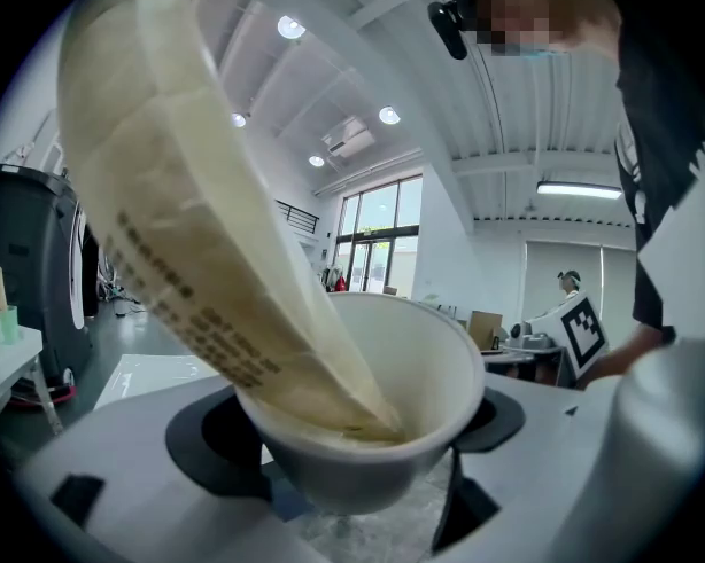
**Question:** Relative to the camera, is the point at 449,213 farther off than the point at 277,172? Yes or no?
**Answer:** no

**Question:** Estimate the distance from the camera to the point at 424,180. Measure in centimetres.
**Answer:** 420 cm

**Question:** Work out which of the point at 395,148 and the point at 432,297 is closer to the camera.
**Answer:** the point at 432,297

